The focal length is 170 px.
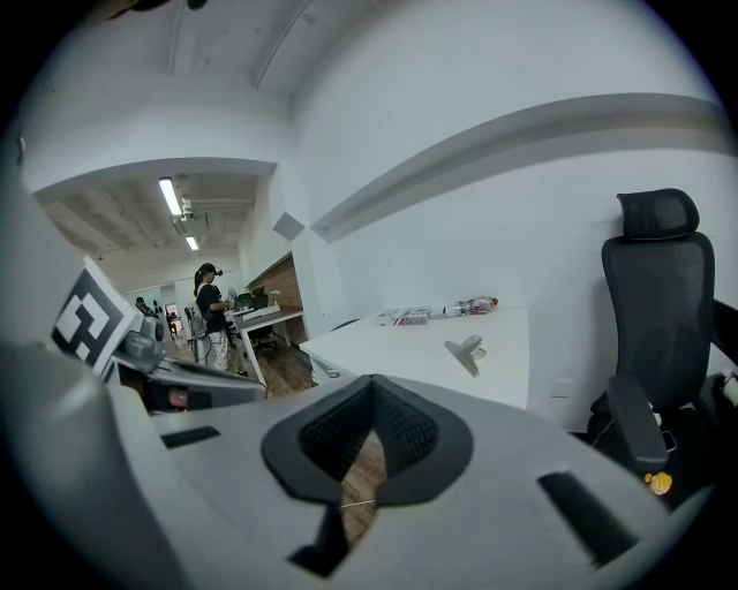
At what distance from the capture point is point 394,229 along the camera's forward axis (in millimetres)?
968

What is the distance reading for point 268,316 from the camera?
196.7cm

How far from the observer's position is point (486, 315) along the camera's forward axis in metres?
0.642

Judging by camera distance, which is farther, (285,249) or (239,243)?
(239,243)

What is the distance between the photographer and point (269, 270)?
279.3 cm

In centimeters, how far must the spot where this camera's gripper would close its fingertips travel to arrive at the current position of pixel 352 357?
46.7

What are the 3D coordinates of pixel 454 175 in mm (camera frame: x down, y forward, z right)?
(-532, 667, 389)

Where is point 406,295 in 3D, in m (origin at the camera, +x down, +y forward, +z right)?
(0.026, 1.009, 0.213)

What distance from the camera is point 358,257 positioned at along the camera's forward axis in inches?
48.56

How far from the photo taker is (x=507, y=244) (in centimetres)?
59.0

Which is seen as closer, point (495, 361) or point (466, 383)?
point (466, 383)

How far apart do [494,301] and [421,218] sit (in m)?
0.532

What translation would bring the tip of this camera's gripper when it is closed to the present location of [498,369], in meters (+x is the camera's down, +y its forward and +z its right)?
(0.121, 0.208, 0.291)

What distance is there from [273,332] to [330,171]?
3688 millimetres

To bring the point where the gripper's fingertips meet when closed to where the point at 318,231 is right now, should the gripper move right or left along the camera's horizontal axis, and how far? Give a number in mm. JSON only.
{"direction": "left", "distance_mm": 428}

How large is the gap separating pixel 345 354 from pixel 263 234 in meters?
2.914

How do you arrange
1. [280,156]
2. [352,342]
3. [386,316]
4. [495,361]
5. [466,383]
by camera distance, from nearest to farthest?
1. [466,383]
2. [495,361]
3. [352,342]
4. [386,316]
5. [280,156]

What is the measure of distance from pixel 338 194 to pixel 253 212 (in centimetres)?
316.2

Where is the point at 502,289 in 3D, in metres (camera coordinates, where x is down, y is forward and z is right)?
(-0.006, 0.641, 0.565)

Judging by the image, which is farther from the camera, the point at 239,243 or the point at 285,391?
the point at 239,243

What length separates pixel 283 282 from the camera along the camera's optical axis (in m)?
2.563

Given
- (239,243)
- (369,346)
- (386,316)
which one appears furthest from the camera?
(239,243)

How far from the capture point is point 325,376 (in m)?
0.773

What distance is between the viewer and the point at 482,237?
656mm

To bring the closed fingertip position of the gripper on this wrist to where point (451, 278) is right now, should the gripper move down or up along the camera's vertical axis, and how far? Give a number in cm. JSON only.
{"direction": "up", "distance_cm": 11.6}

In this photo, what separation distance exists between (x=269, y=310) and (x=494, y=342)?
2.362 metres

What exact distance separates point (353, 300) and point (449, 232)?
86.9 centimetres
